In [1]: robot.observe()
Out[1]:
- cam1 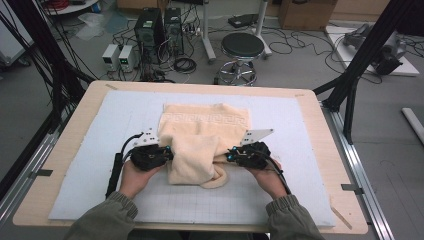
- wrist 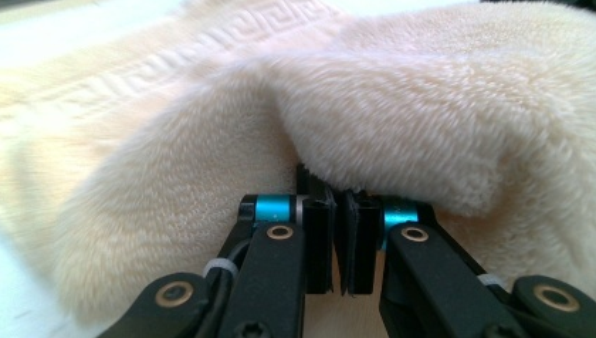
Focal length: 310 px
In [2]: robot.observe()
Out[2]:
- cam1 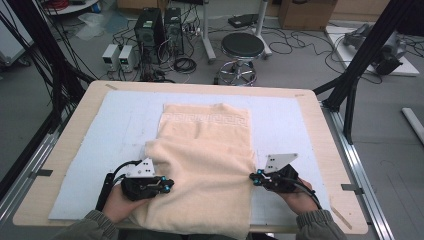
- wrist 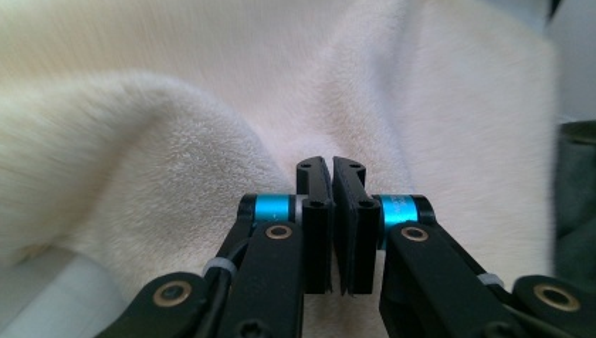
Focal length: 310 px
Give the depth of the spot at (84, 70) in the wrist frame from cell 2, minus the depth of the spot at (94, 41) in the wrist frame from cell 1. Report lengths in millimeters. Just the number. -85
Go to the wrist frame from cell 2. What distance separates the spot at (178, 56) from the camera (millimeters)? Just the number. 189
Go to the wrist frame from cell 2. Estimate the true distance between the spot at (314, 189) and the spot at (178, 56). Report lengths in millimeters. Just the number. 147
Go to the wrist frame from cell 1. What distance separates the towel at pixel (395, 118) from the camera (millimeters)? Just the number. 83
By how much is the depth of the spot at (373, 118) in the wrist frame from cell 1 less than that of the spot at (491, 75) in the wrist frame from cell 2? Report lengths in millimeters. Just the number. 114
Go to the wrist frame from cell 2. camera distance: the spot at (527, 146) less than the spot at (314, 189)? No
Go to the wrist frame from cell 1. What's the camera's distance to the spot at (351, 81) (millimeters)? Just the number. 90
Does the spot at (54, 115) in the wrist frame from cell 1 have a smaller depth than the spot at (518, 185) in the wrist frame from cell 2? No
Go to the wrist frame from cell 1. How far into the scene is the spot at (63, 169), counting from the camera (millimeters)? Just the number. 176
